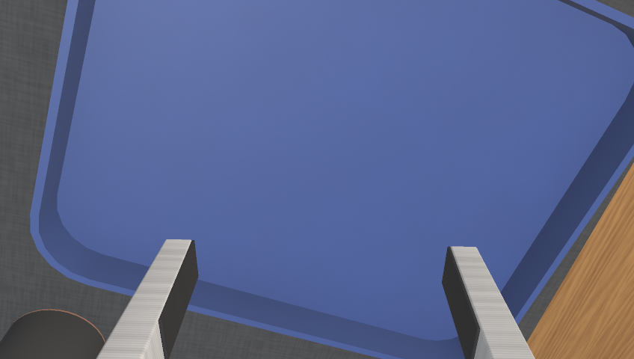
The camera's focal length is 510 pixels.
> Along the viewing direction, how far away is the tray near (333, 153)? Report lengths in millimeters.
246mm
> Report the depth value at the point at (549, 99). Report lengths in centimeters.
24.1cm
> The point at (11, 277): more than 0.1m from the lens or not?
Yep
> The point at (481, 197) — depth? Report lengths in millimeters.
262mm
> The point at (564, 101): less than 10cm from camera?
Nope
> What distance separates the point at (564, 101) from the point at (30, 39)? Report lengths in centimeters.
24.1cm
